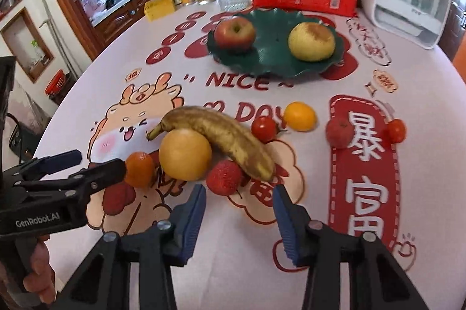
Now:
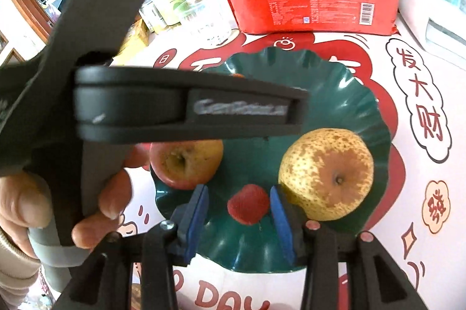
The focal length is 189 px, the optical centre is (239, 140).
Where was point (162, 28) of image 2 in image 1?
[189, 0]
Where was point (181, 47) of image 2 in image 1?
[209, 10]
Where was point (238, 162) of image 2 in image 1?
[262, 47]
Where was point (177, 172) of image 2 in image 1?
[235, 34]
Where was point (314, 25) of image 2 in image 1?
[302, 5]
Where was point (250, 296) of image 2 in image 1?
[278, 106]
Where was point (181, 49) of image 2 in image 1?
[209, 11]
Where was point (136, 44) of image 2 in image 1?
[167, 9]
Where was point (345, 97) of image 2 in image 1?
hidden
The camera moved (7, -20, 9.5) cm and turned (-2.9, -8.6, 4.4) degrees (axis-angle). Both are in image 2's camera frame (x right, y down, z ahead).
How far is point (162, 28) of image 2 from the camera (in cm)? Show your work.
In image 1: (189, 0)
Lens distortion: too large to triangulate
Depth ≈ 40.9 cm
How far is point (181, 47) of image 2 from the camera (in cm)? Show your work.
In image 1: (209, 10)
Lens distortion: too large to triangulate
Depth ≈ 34.4 cm
